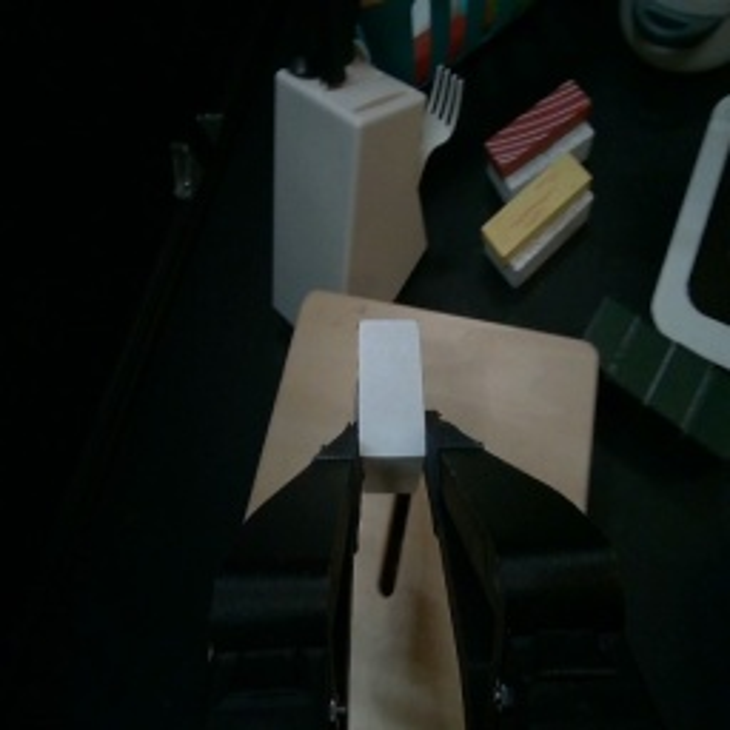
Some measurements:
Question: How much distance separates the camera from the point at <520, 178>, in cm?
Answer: 31.4 centimeters

